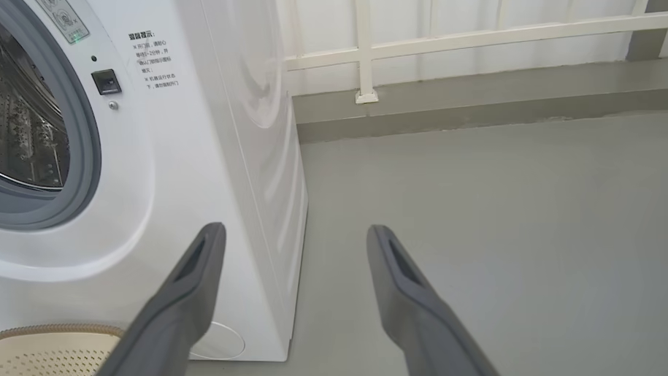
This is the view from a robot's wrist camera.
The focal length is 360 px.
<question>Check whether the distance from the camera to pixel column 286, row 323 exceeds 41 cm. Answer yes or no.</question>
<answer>yes</answer>
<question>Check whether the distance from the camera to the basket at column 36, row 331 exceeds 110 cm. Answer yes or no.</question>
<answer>no</answer>
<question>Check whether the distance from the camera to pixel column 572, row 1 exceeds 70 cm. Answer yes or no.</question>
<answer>yes</answer>
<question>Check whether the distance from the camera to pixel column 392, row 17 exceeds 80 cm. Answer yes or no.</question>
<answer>yes</answer>
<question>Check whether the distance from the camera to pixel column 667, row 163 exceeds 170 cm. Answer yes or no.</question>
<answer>no</answer>
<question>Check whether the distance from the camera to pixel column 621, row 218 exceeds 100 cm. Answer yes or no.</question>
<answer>no</answer>
